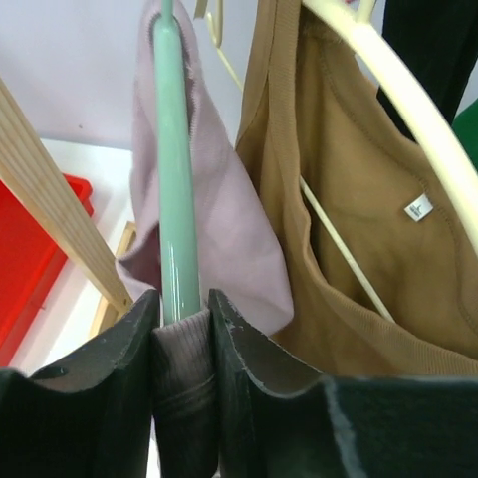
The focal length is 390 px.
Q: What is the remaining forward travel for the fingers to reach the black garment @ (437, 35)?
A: 5.8 in
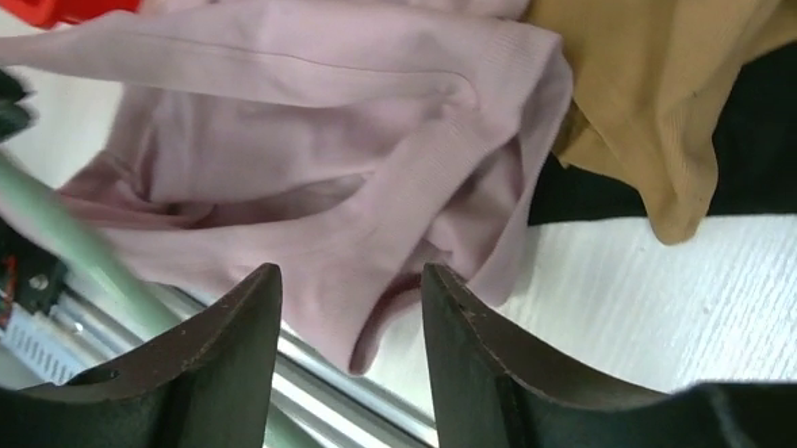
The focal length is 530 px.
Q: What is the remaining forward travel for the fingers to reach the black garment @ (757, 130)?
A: 3.3 in
